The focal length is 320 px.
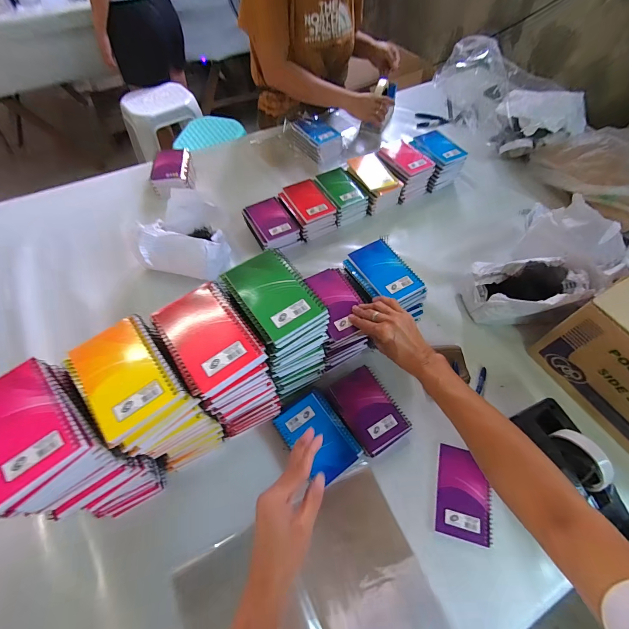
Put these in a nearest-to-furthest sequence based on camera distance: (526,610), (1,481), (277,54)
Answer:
(1,481) → (526,610) → (277,54)

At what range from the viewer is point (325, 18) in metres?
0.911

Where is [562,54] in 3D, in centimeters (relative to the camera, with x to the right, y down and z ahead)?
(91.0, -95.4, 117.9)

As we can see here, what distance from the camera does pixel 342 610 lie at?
0.440 metres

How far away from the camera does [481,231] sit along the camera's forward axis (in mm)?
819

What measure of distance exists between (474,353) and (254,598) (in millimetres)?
540

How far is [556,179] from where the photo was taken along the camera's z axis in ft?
2.849

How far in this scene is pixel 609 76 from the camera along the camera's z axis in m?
1.072

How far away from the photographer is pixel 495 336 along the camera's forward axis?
0.660 m

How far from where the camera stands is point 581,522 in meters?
0.295

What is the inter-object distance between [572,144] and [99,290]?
125.4cm

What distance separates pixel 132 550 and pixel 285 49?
1201 mm

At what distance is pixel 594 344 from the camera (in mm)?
516

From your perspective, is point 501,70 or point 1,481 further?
point 501,70

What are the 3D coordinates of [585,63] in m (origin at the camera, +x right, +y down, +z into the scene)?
(0.948, -0.880, 1.128)

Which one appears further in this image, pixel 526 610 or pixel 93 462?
pixel 526 610

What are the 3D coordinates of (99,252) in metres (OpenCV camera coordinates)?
(-0.542, -0.156, 0.794)

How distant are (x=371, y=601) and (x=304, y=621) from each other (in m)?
0.097

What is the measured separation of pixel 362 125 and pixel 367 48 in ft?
0.837

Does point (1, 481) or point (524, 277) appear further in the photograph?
point (524, 277)

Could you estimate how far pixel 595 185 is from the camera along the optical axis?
792 millimetres

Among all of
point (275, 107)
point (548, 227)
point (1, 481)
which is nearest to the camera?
point (1, 481)

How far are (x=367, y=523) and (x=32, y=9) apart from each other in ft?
9.062
